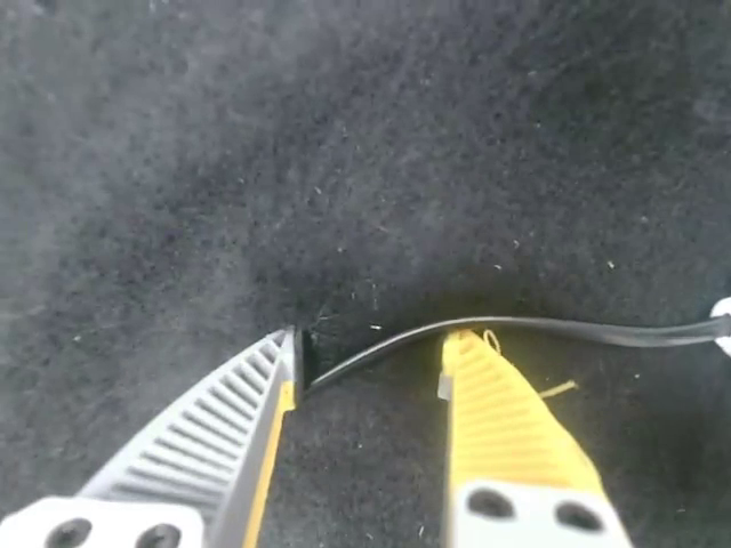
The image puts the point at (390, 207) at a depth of 127 mm.
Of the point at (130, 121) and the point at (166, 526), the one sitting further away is the point at (130, 121).
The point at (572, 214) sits 127 mm from the camera.
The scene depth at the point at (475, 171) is 125 mm.
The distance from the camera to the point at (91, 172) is 128 mm.
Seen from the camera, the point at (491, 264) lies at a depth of 130 mm.
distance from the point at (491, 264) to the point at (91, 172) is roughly 101 mm
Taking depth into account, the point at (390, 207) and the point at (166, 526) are 83 mm apart.
